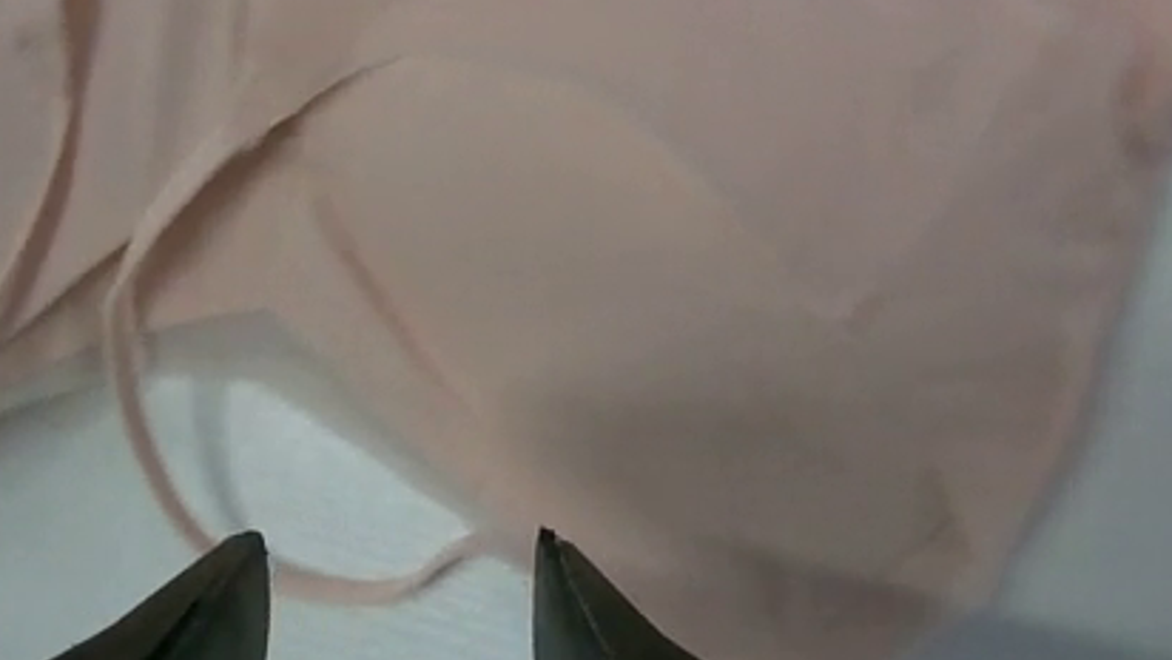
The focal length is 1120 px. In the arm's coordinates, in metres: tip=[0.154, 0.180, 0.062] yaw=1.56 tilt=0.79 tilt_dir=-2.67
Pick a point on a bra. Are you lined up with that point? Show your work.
Bra: at (686, 126)
Spot straight below the gripper: (540, 476)
Gap right in the picture ≈ 0.023 m
Gap up in the picture ≈ 0.058 m
Picture right, in the arm's axes = (cos(yaw), sin(yaw)) = (cos(1.56), sin(1.56)) = (0.011, 1.000)
Picture up, in the arm's axes = (-sin(yaw), cos(yaw)) = (-1.000, 0.011)
Move = gap right × picture right + gap up × picture up = 0.023 × (0.011, 1.000) + 0.058 × (-1.000, 0.011) = (-0.058, 0.024) m
New position = tip + move = (0.154, 0.180) + (-0.058, 0.024) = (0.096, 0.204) m
Length of the move = √((-0.058)² + 0.024²) = 0.063 m
Lined up (within 0.02 m)? 0.063 ≥ 0.02, so no
